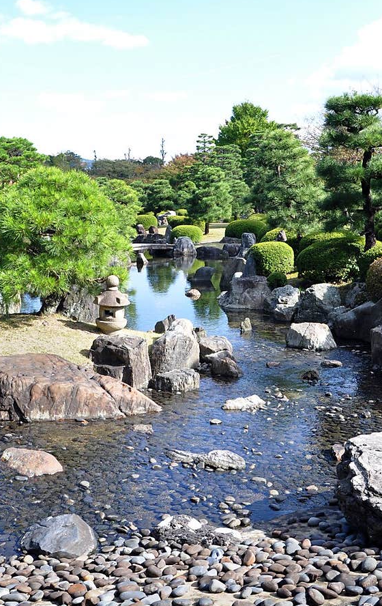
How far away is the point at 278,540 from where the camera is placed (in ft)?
21.4

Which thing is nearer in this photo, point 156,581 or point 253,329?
point 156,581

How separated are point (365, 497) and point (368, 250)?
15092 millimetres

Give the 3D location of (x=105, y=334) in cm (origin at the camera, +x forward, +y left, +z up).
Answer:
(1452, 190, -70)

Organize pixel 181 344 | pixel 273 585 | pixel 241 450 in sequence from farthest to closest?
pixel 181 344 > pixel 241 450 > pixel 273 585

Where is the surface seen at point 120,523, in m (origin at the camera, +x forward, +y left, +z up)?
(7.26, 0.78, -2.45)

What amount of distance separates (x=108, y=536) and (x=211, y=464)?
2241 millimetres

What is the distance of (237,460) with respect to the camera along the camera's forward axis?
8893 millimetres

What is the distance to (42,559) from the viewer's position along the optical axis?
630cm

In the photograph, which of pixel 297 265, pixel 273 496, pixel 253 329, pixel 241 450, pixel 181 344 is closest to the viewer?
pixel 273 496

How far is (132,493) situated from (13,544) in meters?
1.75

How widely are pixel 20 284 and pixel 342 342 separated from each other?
333 inches

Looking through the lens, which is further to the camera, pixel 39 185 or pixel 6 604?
pixel 39 185

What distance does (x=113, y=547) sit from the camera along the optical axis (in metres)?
6.61

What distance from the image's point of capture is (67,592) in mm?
5543

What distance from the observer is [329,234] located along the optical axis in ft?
75.8

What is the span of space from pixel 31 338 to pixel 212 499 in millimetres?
7076

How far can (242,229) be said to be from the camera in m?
39.0

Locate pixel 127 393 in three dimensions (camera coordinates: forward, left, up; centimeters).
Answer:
(1130, 109, -157)

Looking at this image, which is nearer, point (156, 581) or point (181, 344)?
point (156, 581)

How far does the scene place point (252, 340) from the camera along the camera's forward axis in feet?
58.0

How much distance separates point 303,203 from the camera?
2861 centimetres

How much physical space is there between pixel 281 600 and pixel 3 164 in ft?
90.6
